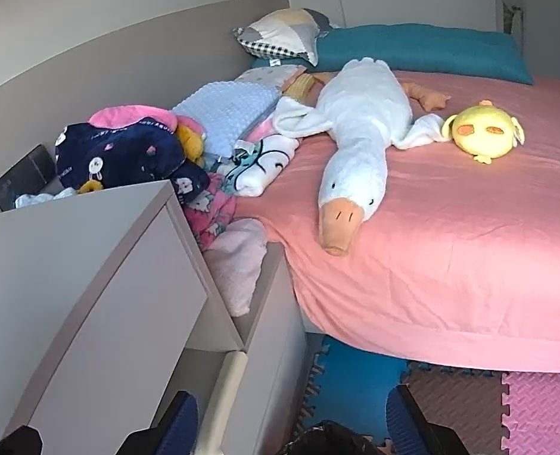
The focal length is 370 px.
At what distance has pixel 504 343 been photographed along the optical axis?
724mm

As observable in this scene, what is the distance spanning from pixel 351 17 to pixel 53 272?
2717 mm

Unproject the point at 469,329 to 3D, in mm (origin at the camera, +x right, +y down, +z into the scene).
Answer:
(439, 217, 737)

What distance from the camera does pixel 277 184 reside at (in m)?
0.856

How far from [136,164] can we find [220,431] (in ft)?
1.498

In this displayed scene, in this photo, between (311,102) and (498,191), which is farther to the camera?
(311,102)

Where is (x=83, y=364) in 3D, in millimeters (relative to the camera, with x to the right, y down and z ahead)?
(-168, 107, 260)

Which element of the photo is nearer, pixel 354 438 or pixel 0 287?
pixel 0 287

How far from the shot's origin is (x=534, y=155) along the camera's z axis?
830mm

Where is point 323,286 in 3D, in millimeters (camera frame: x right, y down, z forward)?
(96, 127, 788)

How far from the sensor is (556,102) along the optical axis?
1.175 metres

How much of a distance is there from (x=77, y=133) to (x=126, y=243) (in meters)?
0.488

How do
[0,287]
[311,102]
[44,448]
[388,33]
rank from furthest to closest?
[388,33] → [311,102] → [0,287] → [44,448]

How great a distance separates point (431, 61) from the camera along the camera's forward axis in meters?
1.501

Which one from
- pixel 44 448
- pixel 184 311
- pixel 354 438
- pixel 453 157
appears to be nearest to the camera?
pixel 44 448

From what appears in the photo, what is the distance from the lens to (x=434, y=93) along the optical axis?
3.710 feet

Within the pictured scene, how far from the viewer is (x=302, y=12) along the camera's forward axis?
5.676 ft

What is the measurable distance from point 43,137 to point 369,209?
726mm

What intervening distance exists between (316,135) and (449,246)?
1.694 ft

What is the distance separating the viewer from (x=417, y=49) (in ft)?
4.946

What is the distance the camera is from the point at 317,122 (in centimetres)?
95.9

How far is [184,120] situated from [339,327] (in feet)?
1.962

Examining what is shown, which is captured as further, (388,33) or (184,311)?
(388,33)
